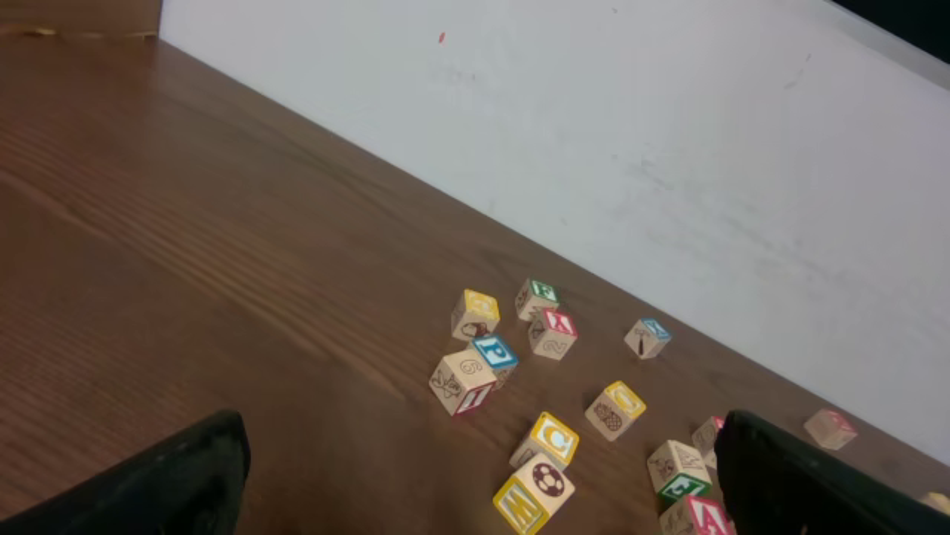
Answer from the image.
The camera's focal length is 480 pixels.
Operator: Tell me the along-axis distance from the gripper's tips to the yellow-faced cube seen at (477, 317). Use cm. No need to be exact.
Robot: 26cm
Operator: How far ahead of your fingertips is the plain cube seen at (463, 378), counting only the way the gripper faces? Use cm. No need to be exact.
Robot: 18cm
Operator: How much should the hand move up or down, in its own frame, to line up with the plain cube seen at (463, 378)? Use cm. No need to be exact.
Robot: 13cm down
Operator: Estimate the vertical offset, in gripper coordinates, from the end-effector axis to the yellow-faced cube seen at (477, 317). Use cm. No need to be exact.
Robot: 13cm down
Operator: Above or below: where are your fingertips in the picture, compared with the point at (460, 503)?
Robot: above
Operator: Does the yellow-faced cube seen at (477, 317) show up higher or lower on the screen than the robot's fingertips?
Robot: higher
